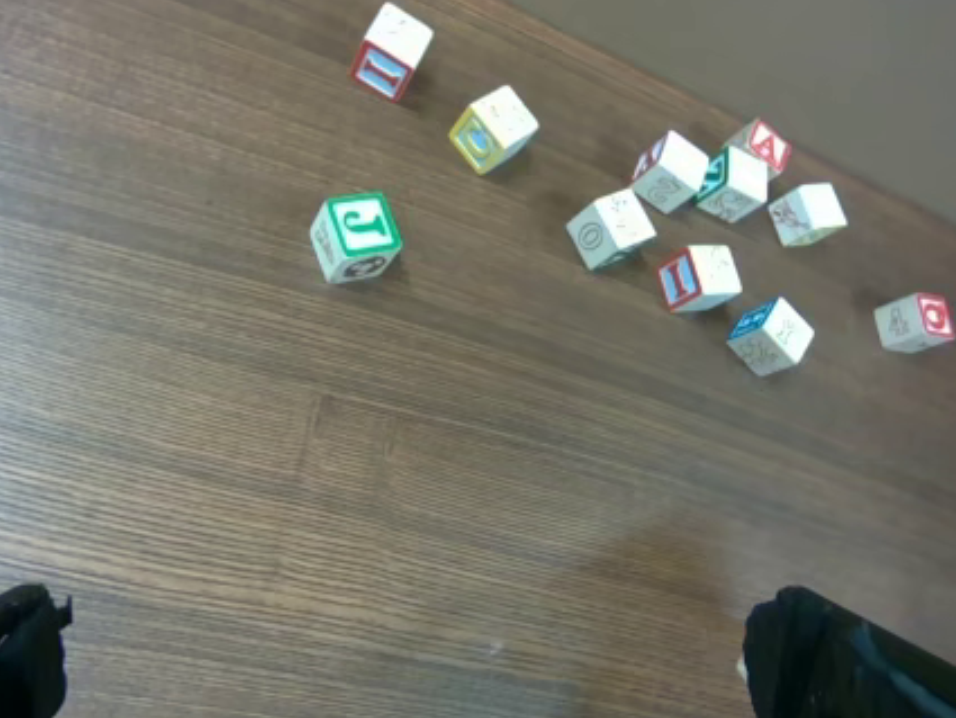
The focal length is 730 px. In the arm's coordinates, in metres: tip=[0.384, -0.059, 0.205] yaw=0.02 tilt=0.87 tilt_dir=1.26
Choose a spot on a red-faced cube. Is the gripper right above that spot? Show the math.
Red-faced cube: pixel (397, 39)
Spot straight below the gripper: (215, 629)
Gap right in the picture ≈ 0.058 m
Gap up in the picture ≈ 0.284 m
Picture right, in the arm's axes = (cos(yaw), sin(yaw)) = (cos(0.02), sin(0.02)) = (1.000, 0.020)
Picture up, in the arm's axes = (-sin(yaw), cos(yaw)) = (-0.020, 1.000)
Move = gap right × picture right + gap up × picture up = 0.058 × (1.000, 0.020) + 0.284 × (-0.020, 1.000) = (0.052, 0.285) m
Target = tip + move = (0.384, -0.059) + (0.052, 0.285) = (0.436, 0.226) m
Length of the move = √(0.052² + 0.285²) = 0.290 m
Lined up (within 0.02 m)? 0.290 ≥ 0.02, so no
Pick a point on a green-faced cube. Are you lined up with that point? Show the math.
Green-faced cube: pixel (356, 228)
Spot straight below the gripper: (215, 629)
Gap right in the picture ≈ 0.041 m
Gap up in the picture ≈ 0.170 m
Picture right, in the arm's axes = (cos(yaw), sin(yaw)) = (cos(0.02), sin(0.02)) = (1.000, 0.020)
Picture up, in the arm's axes = (-sin(yaw), cos(yaw)) = (-0.020, 1.000)
Move = gap right × picture right + gap up × picture up = 0.041 × (1.000, 0.020) + 0.170 × (-0.020, 1.000) = (0.038, 0.171) m
Target = tip + move = (0.384, -0.059) + (0.038, 0.171) = (0.422, 0.112) m
Length of the move = √(0.038² + 0.171²) = 0.175 m
Lined up (within 0.02 m)? 0.175 ≥ 0.02, so no
